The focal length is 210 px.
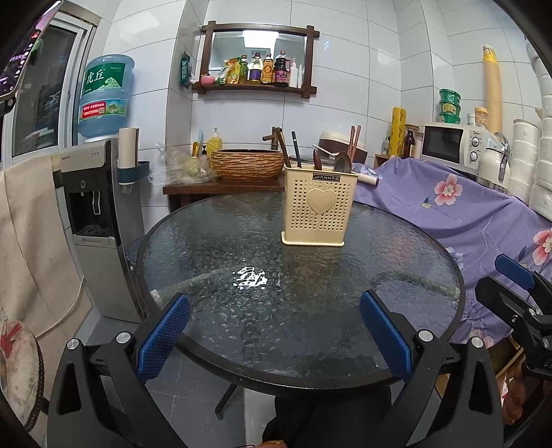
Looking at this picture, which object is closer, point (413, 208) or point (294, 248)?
point (294, 248)

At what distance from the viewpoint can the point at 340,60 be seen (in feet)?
3.444

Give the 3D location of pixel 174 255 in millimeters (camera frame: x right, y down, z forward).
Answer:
(-191, 44, 368)

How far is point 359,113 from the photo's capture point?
1.227m

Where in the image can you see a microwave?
[452,143]

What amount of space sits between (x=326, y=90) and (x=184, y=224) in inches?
49.73

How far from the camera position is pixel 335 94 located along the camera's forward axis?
3.821 feet

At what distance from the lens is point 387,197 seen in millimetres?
868

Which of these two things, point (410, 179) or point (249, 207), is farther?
point (410, 179)

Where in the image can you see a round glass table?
(241, 296)

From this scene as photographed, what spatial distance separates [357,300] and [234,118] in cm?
127.7

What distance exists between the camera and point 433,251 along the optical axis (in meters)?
0.441

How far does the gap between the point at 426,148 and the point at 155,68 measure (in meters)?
1.519

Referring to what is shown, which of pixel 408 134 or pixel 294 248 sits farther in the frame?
pixel 408 134

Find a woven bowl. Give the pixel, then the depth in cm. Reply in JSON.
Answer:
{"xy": [247, 163], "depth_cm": 90.8}

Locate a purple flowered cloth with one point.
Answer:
[465,210]

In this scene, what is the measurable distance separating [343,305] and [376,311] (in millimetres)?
205

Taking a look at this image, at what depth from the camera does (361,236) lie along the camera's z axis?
0.497 meters

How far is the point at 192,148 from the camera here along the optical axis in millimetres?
1216

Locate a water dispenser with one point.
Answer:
(92, 192)

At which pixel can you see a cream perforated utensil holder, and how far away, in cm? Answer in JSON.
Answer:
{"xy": [318, 205], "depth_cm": 39.9}

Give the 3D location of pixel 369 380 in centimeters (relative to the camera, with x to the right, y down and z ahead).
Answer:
(9.6, 15.2, 16.1)

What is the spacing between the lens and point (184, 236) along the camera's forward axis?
441 mm
